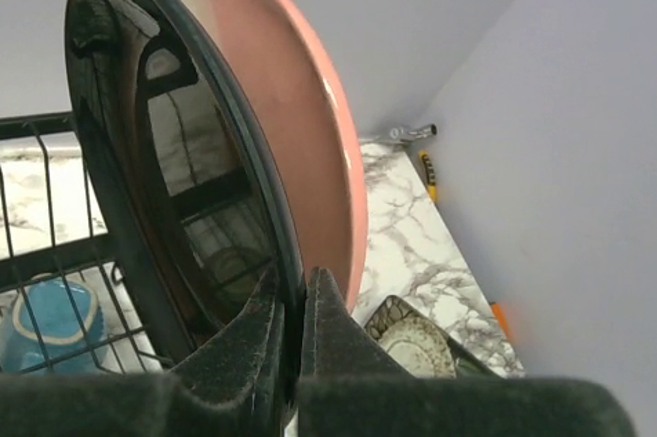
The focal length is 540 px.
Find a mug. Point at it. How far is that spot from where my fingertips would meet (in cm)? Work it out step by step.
Where the fingertips would meet: pixel (301, 281), depth ≈ 14.9 cm
Mug: pixel (18, 345), depth ≈ 35.8 cm
Ahead = object depth − fingertip depth = 35.8 − 14.9 = 20.9 cm
Right of the fingertips ≈ -19.7 cm
Down from the fingertips ≈ 7.1 cm
Distance = √(ahead² + right² + down²) = √(20.9² + (-19.7)² + 7.1²) = 29.6 cm
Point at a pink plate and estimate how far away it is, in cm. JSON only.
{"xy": [282, 65], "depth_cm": 20.7}
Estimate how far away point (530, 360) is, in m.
0.701
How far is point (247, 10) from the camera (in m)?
0.217
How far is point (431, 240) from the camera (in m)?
0.745
